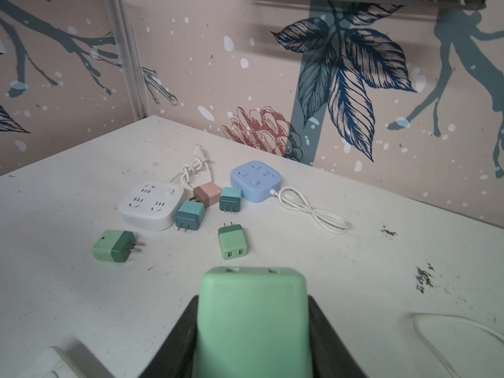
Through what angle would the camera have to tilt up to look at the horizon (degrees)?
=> 38
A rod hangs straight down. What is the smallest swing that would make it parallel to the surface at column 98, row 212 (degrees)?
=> 90
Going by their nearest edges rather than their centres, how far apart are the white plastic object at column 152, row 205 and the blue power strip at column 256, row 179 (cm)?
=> 10.6
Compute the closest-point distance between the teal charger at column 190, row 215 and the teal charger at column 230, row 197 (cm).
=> 3.4
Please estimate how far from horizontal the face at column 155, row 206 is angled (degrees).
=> 0
